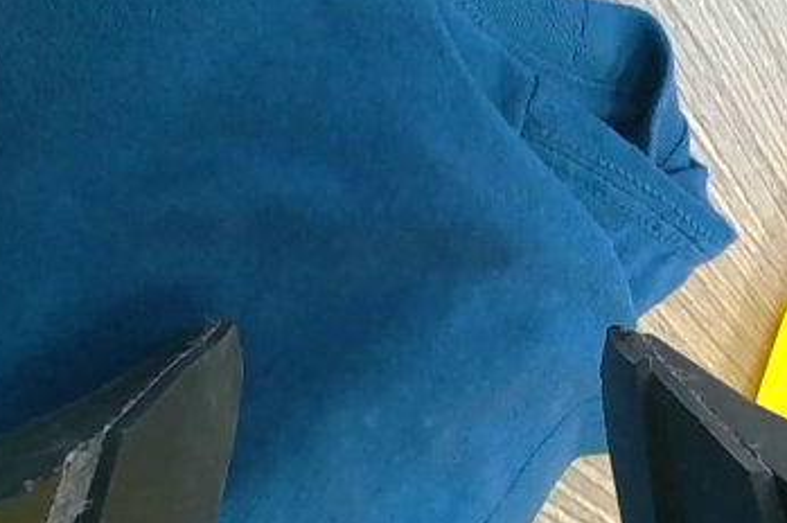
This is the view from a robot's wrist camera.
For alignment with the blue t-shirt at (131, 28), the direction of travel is left.
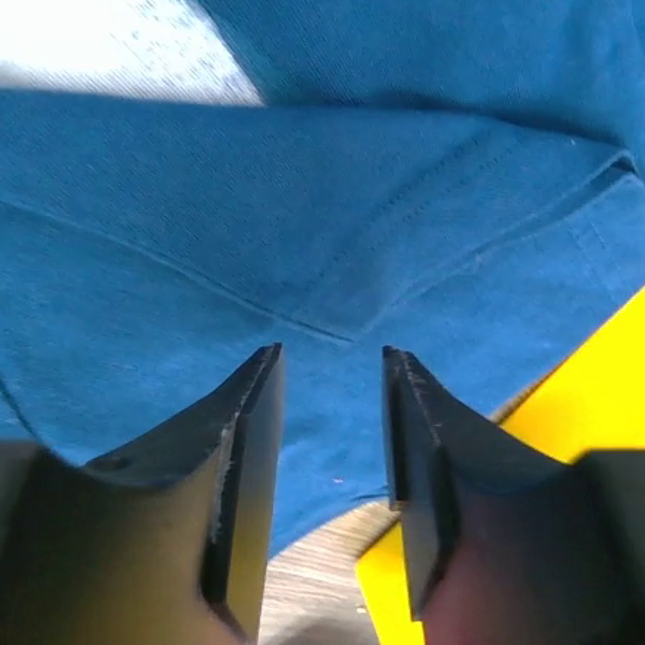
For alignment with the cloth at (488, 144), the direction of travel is right.
